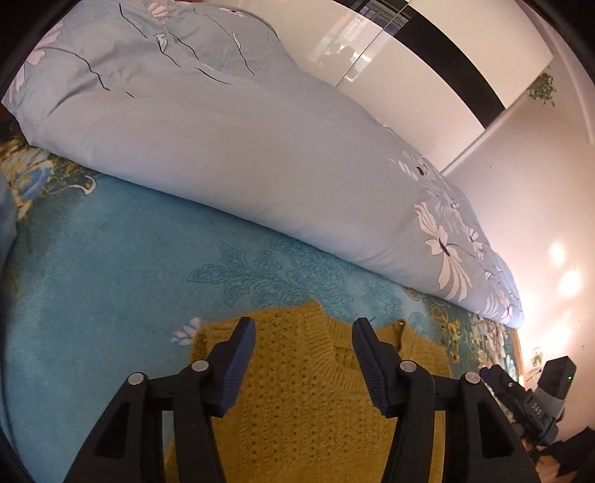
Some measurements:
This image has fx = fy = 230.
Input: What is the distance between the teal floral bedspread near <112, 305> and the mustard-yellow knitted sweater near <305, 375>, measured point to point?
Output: It comes to 19.3 cm.
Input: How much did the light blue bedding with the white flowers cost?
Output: I can't tell its price from the photo.
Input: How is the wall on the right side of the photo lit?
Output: Warmly, with some bright spots
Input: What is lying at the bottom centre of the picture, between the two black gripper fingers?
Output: It is a mustard-yellow knitted sweater.
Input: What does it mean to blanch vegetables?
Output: Boil briefly, then cool in ice water
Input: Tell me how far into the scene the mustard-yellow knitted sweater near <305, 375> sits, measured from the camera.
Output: Approximately 19.7 cm.
